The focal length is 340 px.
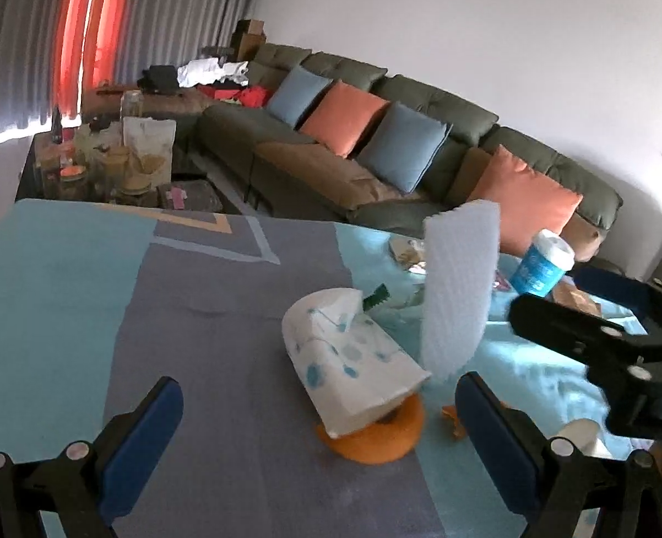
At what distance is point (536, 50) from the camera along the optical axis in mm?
1267

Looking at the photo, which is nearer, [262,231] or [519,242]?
[262,231]

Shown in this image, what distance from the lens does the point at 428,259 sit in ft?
0.602

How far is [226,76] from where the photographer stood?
8.094 feet

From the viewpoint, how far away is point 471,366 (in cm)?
24.4

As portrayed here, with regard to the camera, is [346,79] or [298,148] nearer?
[298,148]

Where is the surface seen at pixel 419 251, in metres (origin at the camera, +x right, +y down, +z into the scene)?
(0.094, -0.019, 0.348)

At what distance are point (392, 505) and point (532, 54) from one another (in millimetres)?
2017

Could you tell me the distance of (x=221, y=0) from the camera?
2.549 meters

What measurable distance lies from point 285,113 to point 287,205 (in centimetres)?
86.7

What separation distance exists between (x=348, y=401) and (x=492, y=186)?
1301 millimetres

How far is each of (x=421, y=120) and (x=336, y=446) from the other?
1.544 meters

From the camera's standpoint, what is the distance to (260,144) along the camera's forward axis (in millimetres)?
1623

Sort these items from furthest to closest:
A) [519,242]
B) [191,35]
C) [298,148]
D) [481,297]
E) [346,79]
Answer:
[191,35], [346,79], [298,148], [519,242], [481,297]

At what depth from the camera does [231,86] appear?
2343 millimetres

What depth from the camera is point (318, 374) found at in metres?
0.165

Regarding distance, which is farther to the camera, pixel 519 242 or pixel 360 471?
pixel 519 242

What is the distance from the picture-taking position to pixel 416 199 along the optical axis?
4.818 ft

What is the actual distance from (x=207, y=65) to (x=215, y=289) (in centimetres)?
298.6

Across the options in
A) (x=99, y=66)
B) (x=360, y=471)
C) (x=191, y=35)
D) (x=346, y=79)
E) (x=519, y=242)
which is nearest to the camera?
(x=360, y=471)

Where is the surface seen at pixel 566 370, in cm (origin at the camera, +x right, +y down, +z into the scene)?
(24.3, 10.1, 27.2)

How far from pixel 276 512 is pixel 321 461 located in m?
0.039

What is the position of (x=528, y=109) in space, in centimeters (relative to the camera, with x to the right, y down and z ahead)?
(103.9, -84.3, 140.2)
